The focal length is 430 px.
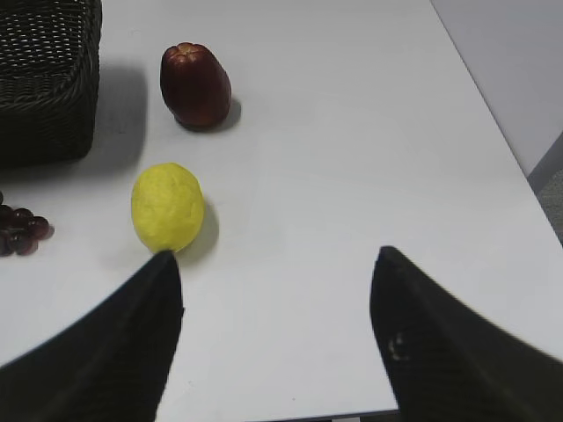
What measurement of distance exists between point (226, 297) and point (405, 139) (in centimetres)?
21.2

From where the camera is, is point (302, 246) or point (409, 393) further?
point (302, 246)

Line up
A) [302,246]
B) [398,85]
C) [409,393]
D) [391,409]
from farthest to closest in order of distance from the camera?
1. [398,85]
2. [302,246]
3. [391,409]
4. [409,393]

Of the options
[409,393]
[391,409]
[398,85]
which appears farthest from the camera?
[398,85]

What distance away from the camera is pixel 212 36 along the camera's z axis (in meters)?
0.502

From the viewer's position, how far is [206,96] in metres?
0.383

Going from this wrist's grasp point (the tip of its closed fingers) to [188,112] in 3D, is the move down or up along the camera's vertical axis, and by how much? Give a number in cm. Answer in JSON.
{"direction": "up", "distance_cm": 10.0}

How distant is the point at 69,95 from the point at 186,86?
9.4cm

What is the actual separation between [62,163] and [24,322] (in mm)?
147

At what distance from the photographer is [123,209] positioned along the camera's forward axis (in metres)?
0.362

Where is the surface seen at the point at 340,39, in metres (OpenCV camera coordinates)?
(0.064, -0.175, 0.485)

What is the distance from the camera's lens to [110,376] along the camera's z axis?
7.6 centimetres

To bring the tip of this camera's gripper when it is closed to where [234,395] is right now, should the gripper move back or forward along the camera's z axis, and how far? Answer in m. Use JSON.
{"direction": "forward", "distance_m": 0.150}

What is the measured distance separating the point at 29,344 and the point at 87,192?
130mm

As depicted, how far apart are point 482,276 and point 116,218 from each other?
0.286 metres

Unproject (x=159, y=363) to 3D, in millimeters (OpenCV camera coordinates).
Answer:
(-29, 40, 103)

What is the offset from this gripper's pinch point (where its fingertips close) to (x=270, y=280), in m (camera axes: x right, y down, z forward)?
(-0.008, 0.037, 0.195)

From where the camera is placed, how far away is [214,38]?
499 mm

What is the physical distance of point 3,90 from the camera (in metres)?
0.457

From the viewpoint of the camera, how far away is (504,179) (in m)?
0.359

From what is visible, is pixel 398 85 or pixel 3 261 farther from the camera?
pixel 398 85

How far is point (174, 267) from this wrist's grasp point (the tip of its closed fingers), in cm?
2.9

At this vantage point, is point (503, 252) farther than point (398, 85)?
No

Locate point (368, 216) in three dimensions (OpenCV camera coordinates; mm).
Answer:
(67, 17, 344)

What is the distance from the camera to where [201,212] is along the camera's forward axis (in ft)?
1.029

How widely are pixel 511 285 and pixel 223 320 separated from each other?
0.202 metres

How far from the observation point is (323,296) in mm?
307
